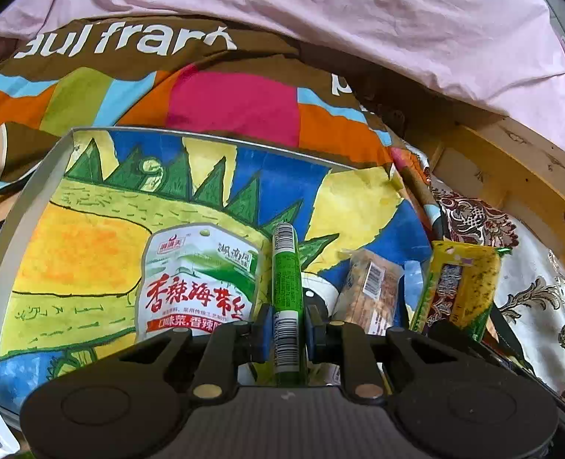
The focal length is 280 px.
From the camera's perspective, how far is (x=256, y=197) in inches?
9.79

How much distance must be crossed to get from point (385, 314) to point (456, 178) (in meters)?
0.41

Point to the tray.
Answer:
[46,165]

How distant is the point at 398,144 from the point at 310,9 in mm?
260

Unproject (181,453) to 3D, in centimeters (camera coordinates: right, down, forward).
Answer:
(-2.0, 4.2, 3.7)

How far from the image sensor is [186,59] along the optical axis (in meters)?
0.26

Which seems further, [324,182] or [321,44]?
[321,44]

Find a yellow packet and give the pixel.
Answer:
[459, 284]

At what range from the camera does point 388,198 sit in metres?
0.28

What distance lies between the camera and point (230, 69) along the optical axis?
11.04 inches

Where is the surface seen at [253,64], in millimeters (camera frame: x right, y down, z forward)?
(-37, -207, 298)

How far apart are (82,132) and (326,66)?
390mm

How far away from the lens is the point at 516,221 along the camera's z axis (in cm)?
25.8

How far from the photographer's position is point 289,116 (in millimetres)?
293

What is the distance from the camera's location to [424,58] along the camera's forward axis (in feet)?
1.13

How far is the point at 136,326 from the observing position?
0.14 metres

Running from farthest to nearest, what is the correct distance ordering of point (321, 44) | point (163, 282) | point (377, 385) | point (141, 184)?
point (321, 44) > point (141, 184) > point (163, 282) > point (377, 385)

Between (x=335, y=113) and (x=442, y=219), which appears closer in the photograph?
(x=442, y=219)

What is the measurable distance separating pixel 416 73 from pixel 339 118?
0.617ft

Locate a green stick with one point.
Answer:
(285,273)
